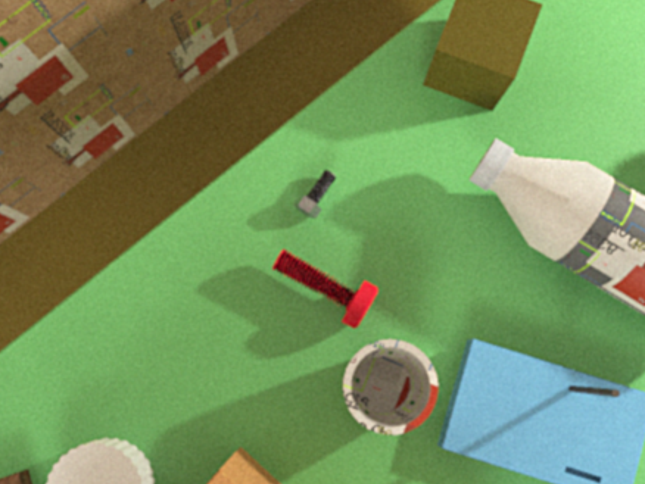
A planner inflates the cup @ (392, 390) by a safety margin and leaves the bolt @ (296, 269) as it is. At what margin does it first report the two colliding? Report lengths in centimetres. ~1.5 cm.
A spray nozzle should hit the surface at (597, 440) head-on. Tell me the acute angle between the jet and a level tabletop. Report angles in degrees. ~90°.
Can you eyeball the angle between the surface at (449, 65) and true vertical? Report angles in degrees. ~0°.
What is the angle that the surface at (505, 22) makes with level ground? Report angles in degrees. ~0°.
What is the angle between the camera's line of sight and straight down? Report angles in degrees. ~11°.
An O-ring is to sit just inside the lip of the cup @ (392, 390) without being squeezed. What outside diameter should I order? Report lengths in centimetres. ~4.6 cm.
